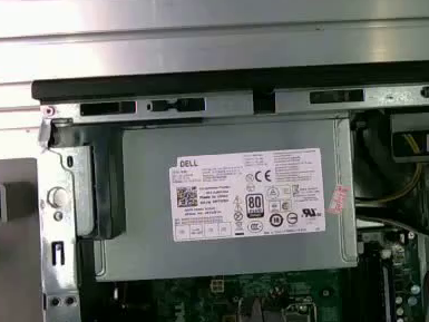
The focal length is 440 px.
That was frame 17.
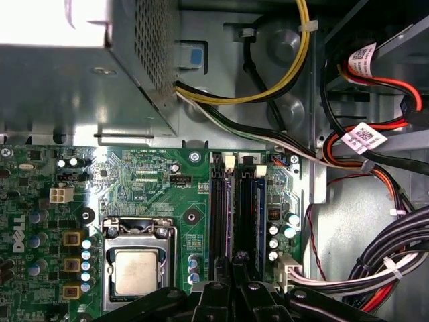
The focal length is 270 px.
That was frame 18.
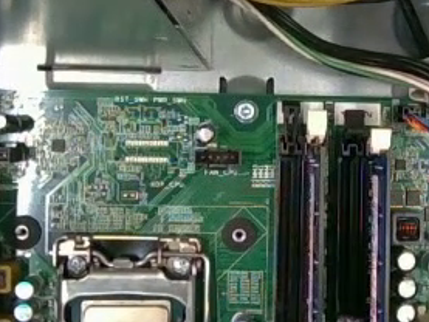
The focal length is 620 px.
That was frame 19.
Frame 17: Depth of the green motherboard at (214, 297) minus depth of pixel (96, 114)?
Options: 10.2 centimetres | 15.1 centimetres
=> 15.1 centimetres
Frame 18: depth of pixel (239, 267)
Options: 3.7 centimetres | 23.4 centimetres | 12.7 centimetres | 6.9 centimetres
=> 12.7 centimetres
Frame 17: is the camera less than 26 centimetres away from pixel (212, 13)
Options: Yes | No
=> No
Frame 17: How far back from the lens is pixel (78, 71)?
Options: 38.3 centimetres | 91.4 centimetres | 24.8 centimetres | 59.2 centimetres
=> 38.3 centimetres
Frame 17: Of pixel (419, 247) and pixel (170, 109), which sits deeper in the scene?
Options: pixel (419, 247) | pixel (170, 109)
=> pixel (419, 247)
